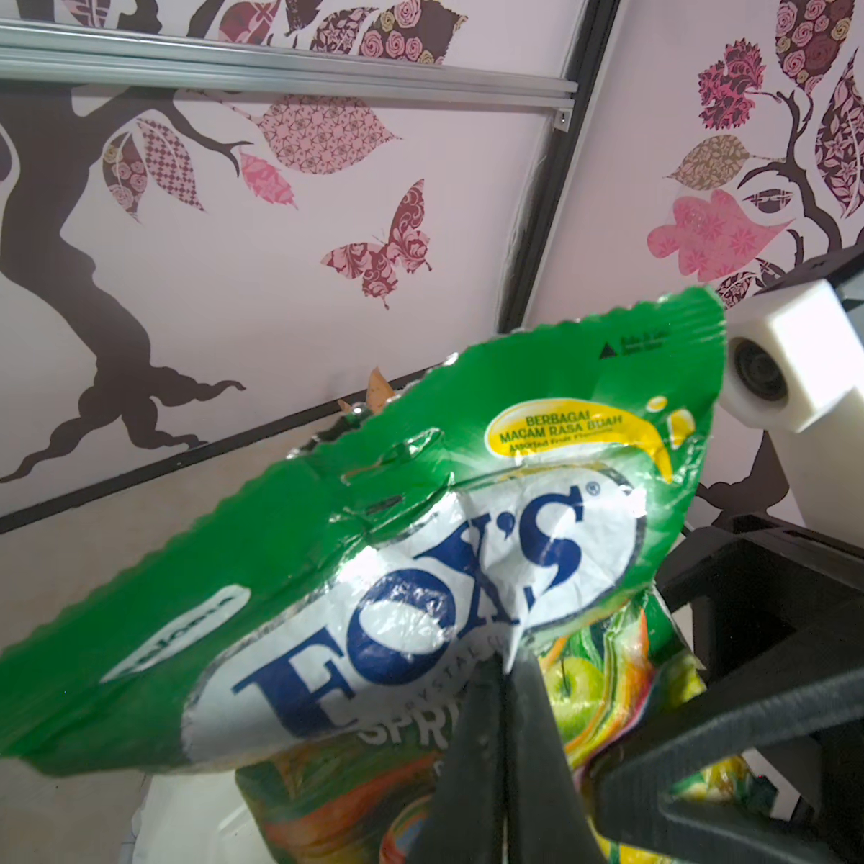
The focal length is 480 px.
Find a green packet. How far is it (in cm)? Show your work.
Pixel: (432, 544)
Endpoints: (253, 480), (389, 716)
Span in pixels = sqrt((389 - 253)^2 + (716 - 480)^2) = 272 px
Real span ≈ 4.9 cm
Distance = focal length * real span / span in pixels = 480 * 4.9 / 272 = 8.6 cm
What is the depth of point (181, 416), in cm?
62.5
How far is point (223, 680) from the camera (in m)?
0.08
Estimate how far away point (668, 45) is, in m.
0.62
